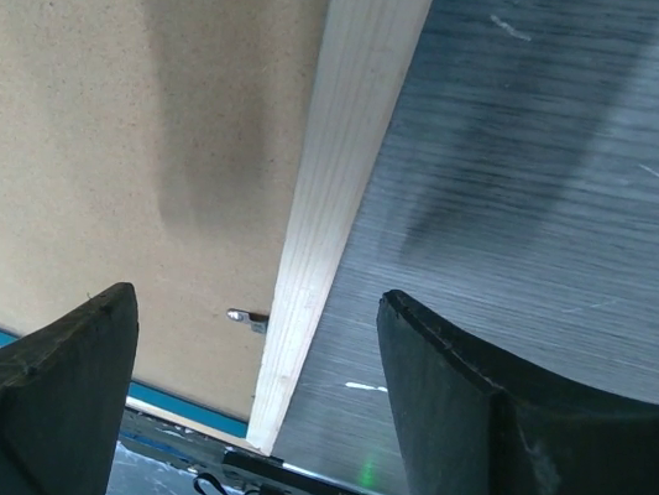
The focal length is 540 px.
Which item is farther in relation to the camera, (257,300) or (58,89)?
(257,300)

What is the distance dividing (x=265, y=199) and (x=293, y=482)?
0.283m

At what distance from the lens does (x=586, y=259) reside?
141 millimetres

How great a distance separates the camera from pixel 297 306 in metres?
0.159

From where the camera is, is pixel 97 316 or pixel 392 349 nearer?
pixel 97 316

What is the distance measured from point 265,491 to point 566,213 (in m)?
0.338

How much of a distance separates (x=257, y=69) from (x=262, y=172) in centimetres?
3.0

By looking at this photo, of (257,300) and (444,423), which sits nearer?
(444,423)

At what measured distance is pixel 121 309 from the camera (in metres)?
0.130

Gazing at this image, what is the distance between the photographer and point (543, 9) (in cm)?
9.5

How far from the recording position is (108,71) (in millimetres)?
123

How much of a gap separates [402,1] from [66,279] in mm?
185

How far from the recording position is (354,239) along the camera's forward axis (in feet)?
0.515

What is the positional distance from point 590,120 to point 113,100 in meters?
0.109

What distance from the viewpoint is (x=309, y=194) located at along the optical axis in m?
0.119

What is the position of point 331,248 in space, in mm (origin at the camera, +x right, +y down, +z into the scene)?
(0, 0, 133)

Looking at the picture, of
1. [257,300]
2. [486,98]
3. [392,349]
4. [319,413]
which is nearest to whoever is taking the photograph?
[486,98]

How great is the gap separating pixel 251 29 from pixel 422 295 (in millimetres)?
98

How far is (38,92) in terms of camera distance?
0.133m

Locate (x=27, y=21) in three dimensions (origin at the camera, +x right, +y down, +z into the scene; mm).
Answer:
(-71, -53, 116)

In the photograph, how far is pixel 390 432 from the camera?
268 millimetres

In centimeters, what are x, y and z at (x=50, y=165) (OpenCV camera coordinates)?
(-8.7, -2.6, 15.6)

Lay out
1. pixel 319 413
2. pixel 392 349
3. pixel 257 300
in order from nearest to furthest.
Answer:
pixel 392 349, pixel 257 300, pixel 319 413
